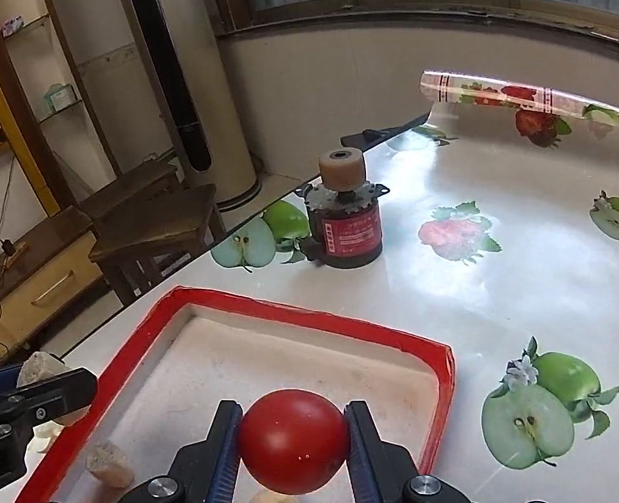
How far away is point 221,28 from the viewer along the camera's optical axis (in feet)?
5.806

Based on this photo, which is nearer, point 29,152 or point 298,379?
point 298,379

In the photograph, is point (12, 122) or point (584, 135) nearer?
point (584, 135)

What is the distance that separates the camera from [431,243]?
327 millimetres

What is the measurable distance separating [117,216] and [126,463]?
1.159 meters

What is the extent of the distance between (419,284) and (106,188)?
4.901 feet

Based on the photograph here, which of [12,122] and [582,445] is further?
[12,122]

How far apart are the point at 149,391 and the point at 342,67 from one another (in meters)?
1.547

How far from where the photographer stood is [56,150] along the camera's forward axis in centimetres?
161.8

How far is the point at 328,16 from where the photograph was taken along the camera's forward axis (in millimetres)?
1388

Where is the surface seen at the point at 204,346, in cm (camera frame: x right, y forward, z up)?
(-7.6, 27.1, -6.8)

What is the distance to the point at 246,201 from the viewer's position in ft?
6.750

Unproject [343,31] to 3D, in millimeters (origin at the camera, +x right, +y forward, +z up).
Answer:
(141, 1391, 882)

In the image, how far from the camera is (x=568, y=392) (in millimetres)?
193

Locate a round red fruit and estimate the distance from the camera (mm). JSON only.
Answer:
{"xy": [293, 442], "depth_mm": 96}

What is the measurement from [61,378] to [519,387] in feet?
0.820

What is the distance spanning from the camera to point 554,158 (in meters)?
0.407

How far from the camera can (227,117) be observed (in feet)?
6.093
